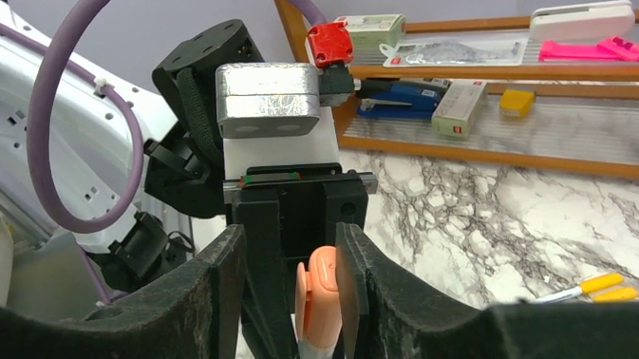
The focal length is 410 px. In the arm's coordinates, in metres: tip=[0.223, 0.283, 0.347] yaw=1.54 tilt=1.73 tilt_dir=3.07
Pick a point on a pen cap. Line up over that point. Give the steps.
Pen cap: at (318, 311)
Spot straight below the gripper: (304, 258)
Error right in the image ≈ 0.004 m
Error up in the image ≈ -0.021 m
Image right, in the arm's axes = (cos(yaw), sin(yaw)) = (cos(1.54), sin(1.54)) = (0.031, 1.000)
Image up, in the arm's axes = (-sin(yaw), cos(yaw)) = (-1.000, 0.031)
Move = error right × image right + error up × image up = 0.004 × (0.031, 1.000) + (-0.021) × (-1.000, 0.031) = (0.021, 0.003) m
Goal = tip + move = (0.223, 0.283) + (0.021, 0.003) = (0.244, 0.286) m
Distance to move = √(0.021² + 0.003²) = 0.021 m
Lined up before the move (within 0.02 m)? 0.021 ≥ 0.02, so no
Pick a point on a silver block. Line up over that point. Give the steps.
Silver block: at (268, 92)
Spot straight below the gripper: (304, 258)
Error right in the image ≈ 0.000 m
Error up in the image ≈ 0.044 m
Image right, in the arm's axes = (cos(yaw), sin(yaw)) = (cos(1.54), sin(1.54)) = (0.031, 1.000)
Image up, in the arm's axes = (-sin(yaw), cos(yaw)) = (-1.000, 0.031)
Move = error right × image right + error up × image up = 0.000 × (0.031, 1.000) + 0.044 × (-1.000, 0.031) = (-0.044, 0.001) m
Goal = tip + move = (0.223, 0.283) + (-0.044, 0.001) = (0.179, 0.284) m
Distance to move = √((-0.044)² + 0.001²) = 0.044 m
Lined up before the move (within 0.02 m)? 0.044 ≥ 0.02, so no
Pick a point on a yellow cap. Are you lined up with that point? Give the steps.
Yellow cap: at (611, 279)
Spot straight below the gripper: (304, 258)
Error right in the image ≈ 0.246 m
Error up in the image ≈ 0.148 m, ignoring height (the point only appears below the landing spot because of the viewpoint)
Image right, in the arm's axes = (cos(yaw), sin(yaw)) = (cos(1.54), sin(1.54)) = (0.031, 1.000)
Image up, in the arm's axes = (-sin(yaw), cos(yaw)) = (-1.000, 0.031)
Move = error right × image right + error up × image up = 0.246 × (0.031, 1.000) + 0.148 × (-1.000, 0.031) = (-0.140, 0.251) m
Goal = tip + move = (0.223, 0.283) + (-0.140, 0.251) = (0.083, 0.534) m
Distance to move = √((-0.140)² + 0.251²) = 0.287 m
Lined up (within 0.02 m)? 0.287 ≥ 0.02, so no
